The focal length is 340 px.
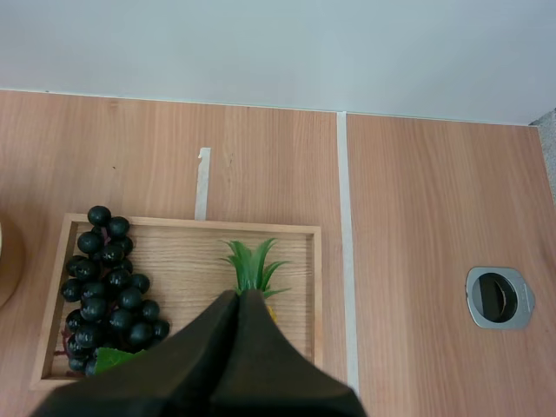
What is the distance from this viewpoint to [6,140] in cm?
37.4

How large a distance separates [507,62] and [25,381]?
1.842 ft

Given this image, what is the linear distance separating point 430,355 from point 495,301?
0.101 m

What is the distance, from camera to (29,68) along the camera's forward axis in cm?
35.4

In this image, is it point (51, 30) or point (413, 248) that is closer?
point (51, 30)

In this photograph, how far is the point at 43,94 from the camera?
15.43 inches

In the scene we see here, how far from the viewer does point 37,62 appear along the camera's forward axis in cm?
34.3

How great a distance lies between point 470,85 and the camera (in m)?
0.369

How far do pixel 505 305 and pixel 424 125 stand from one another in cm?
23.5

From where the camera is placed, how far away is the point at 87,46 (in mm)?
321

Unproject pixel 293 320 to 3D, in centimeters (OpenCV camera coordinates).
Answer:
(1.3, 11.1, 34.6)

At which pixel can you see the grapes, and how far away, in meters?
(109, 277), 0.305 meters

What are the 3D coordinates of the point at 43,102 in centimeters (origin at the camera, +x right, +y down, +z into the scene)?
(-27.7, -12.9, 39.0)

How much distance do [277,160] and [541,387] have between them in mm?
382

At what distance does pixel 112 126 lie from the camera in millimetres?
390

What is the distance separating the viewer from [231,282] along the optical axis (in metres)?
0.350

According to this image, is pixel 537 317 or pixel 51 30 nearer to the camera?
pixel 51 30

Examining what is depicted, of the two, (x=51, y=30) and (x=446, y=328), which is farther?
(x=446, y=328)

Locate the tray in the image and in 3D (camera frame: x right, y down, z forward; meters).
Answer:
[192,225], at (-0.090, 0.014, 0.345)
